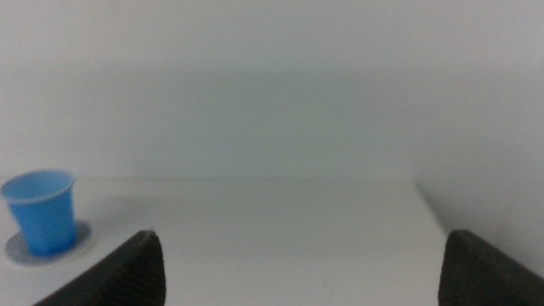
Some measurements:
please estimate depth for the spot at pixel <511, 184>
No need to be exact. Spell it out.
twenty-six inches
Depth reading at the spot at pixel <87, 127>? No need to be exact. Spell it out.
twenty-five inches
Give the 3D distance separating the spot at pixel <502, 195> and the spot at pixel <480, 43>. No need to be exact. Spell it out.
nine inches
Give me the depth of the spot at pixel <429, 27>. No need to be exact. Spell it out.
twenty-three inches
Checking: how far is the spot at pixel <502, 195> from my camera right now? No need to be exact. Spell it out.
twenty-seven inches
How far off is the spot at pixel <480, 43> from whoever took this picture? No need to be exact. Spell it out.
twenty-four inches
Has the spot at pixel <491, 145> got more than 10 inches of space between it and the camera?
yes
